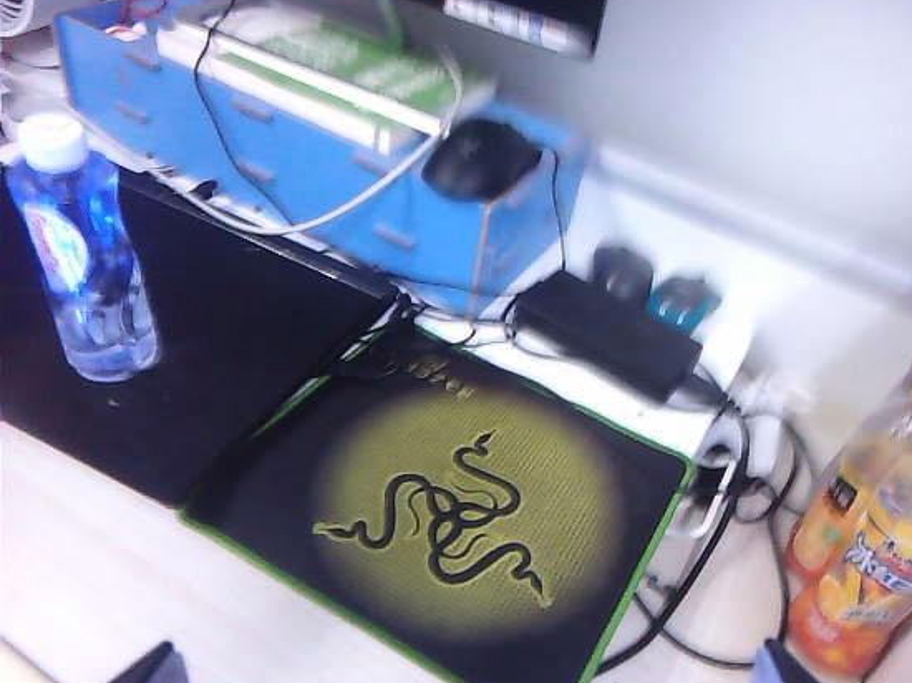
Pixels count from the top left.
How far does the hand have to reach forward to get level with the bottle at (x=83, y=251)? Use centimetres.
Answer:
34.2 cm
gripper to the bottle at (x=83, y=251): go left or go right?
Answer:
left
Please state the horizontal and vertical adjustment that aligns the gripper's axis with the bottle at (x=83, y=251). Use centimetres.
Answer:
left by 26.7 cm, then down by 10.3 cm
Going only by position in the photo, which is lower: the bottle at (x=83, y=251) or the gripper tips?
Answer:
the gripper tips
